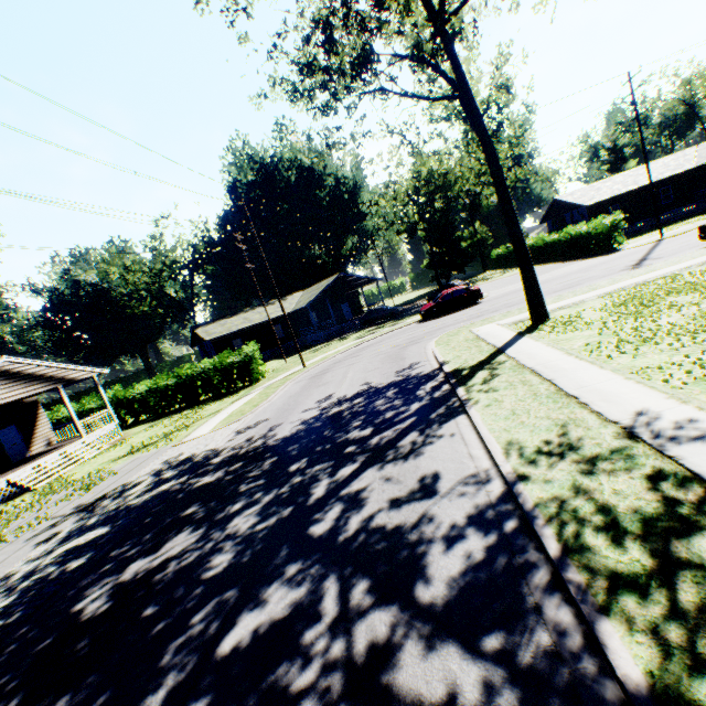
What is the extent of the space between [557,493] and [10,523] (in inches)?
717

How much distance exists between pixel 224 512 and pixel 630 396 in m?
8.85

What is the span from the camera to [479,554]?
181 inches

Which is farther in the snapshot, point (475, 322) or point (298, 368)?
point (298, 368)

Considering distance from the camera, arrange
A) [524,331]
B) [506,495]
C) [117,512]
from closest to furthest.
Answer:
[506,495] → [117,512] → [524,331]

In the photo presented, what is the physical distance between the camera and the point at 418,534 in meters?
5.31

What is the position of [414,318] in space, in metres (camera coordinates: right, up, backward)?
(5.41, 3.07, -31.22)

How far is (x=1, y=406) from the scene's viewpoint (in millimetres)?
21141

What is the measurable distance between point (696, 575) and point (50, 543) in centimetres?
1385

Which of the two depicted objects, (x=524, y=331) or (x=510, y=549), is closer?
(x=510, y=549)

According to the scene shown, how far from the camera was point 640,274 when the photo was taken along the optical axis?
55.7 feet

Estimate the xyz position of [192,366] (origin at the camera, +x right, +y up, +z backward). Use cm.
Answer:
(-1265, -109, -2783)

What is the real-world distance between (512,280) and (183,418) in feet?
101

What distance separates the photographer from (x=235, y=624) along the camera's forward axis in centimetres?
481

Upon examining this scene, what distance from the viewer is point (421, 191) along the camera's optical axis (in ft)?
162

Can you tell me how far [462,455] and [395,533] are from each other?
231cm

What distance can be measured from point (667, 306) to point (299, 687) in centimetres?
1390

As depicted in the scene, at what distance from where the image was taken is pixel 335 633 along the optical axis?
4184mm

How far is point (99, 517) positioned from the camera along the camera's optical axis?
10359mm

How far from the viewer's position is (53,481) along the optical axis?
57.8ft

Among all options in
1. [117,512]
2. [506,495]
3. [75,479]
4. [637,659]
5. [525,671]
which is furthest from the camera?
[75,479]

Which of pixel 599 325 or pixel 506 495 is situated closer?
pixel 506 495

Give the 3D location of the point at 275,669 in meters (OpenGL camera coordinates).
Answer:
(-0.88, -3.59, -4.01)
